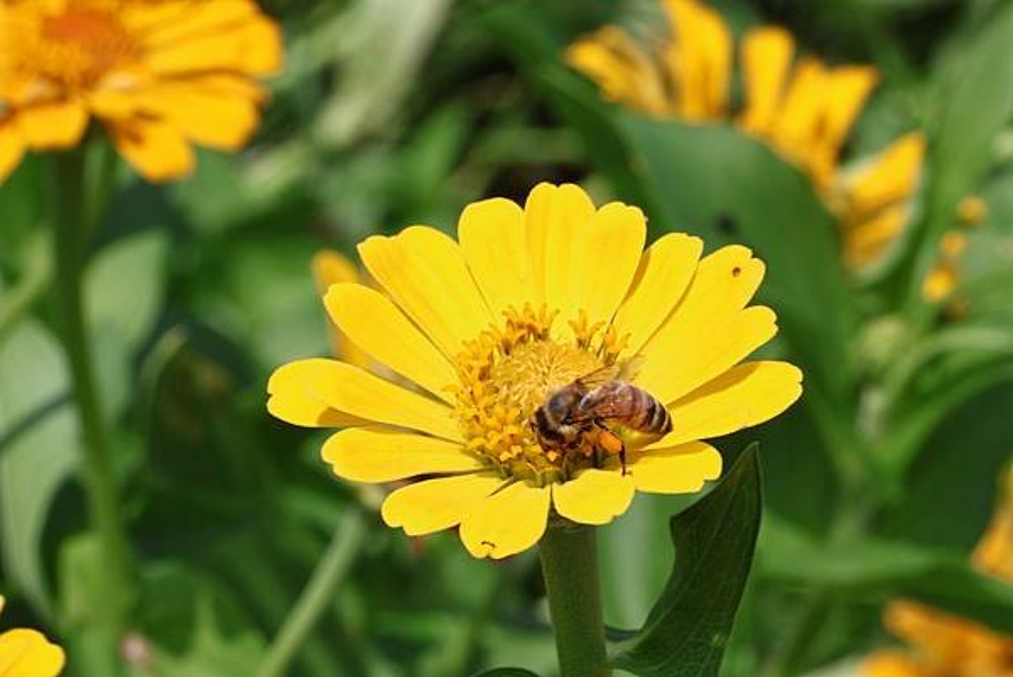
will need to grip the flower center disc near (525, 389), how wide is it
Around 0.6 inches, I'd say.

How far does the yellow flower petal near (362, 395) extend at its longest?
Maybe 0.7 inches.

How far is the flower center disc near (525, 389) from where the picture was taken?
I'd say 10.6 inches.

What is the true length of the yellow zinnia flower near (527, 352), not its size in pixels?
Roughly 1.8 inches at its longest.

